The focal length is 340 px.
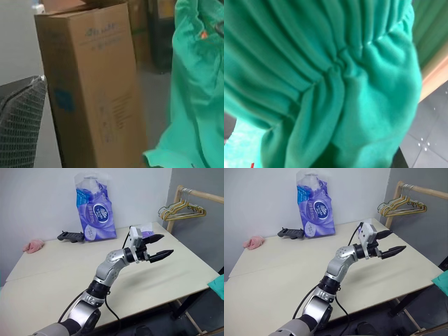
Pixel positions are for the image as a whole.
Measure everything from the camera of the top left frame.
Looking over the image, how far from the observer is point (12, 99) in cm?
8.2

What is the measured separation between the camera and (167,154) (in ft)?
1.614

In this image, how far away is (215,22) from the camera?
0.429 meters

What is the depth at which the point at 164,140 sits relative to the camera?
50.6 cm

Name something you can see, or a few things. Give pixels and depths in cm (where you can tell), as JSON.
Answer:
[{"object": "cardboard box", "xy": [90, 87]}, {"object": "teal-green shorts", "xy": [217, 122], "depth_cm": 45.7}]

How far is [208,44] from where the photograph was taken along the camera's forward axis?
1.447ft

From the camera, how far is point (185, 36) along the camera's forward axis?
1.487 feet

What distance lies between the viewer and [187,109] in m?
0.484

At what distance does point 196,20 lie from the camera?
1.460 ft
